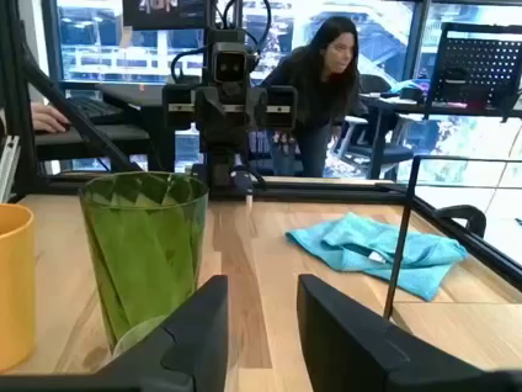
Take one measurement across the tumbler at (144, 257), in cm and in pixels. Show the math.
True span ≈ 7.7 cm
Endpoints: (94, 268), (202, 246)
Span in the image = √((202 - 94)² + (268 - 246)²) = 110 px
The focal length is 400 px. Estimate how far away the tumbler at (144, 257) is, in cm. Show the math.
Distance = focal length × true span / span in the image = 400 × 7.7 / 110 = 28.0 cm
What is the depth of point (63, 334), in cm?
37.5
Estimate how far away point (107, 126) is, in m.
1.142
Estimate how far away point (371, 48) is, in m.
3.553
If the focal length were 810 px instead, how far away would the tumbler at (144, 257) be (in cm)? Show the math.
Distance = focal length × true span / span in the image = 810 × 7.7 / 110 = 56.7 cm
